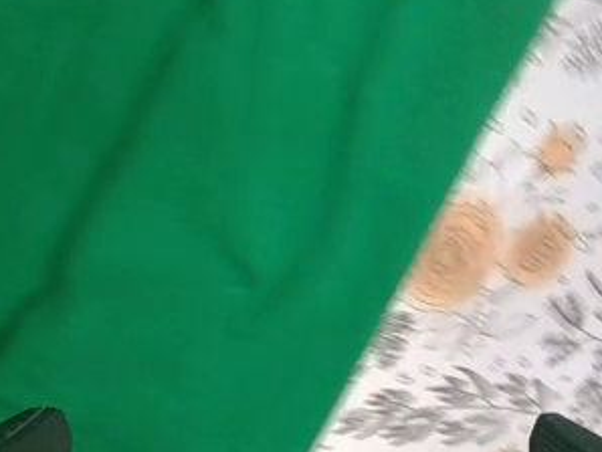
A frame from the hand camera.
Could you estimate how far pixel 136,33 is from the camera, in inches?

about 8.3 in

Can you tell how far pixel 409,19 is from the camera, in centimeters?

about 24.3 cm

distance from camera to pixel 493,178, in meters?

about 0.279 m

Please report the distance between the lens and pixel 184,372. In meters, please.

about 0.249 m

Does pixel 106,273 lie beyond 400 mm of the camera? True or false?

false

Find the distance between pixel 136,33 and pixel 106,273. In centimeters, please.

about 6.6 cm

